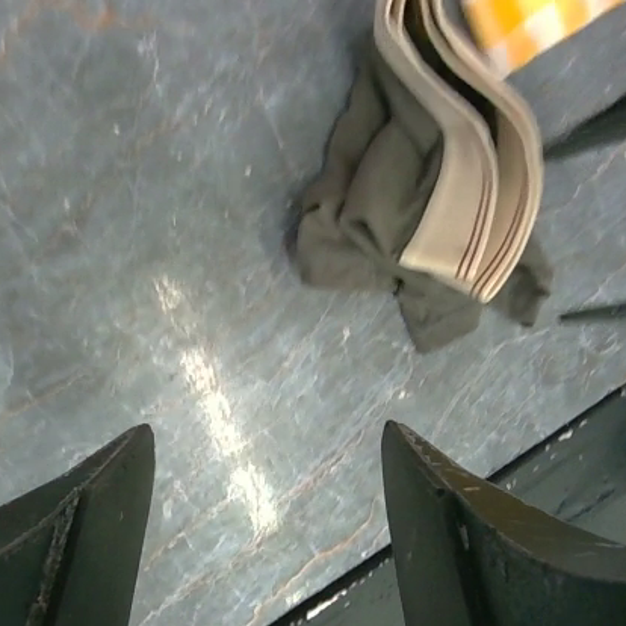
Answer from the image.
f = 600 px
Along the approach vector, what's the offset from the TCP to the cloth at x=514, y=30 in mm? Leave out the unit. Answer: 285
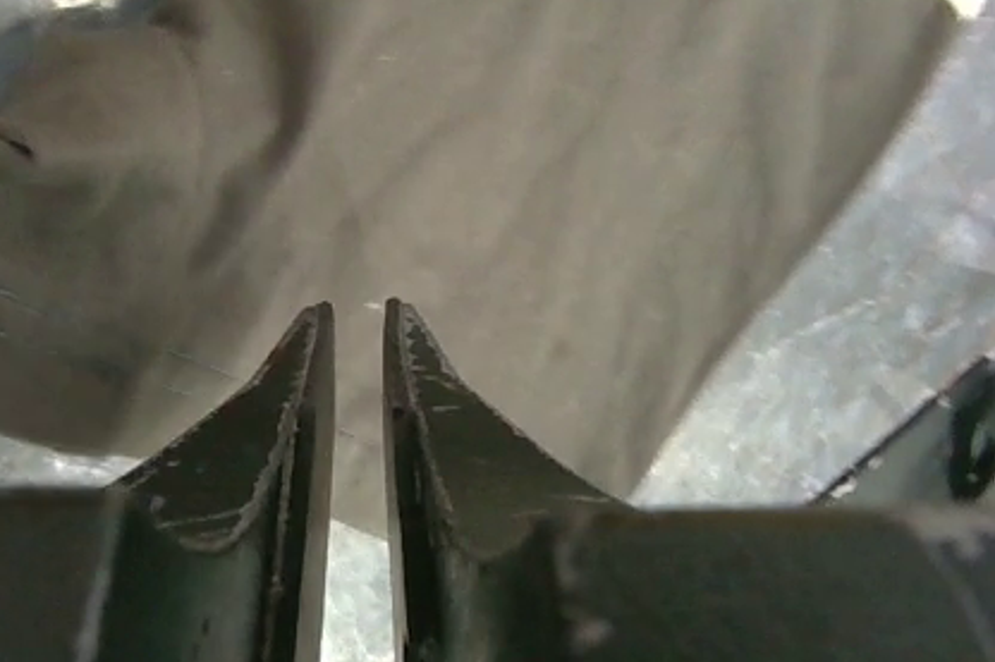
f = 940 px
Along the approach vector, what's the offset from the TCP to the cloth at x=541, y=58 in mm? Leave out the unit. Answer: 64
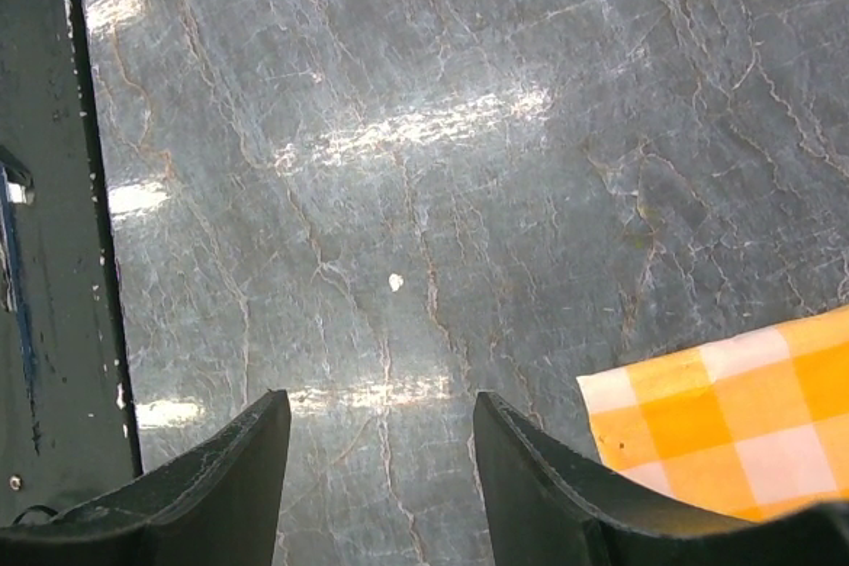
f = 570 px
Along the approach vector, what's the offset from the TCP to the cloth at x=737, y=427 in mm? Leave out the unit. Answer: 25
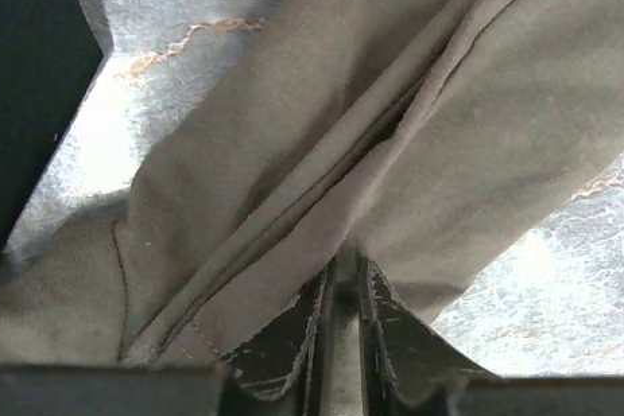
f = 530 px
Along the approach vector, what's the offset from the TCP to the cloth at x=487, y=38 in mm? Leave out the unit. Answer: 39
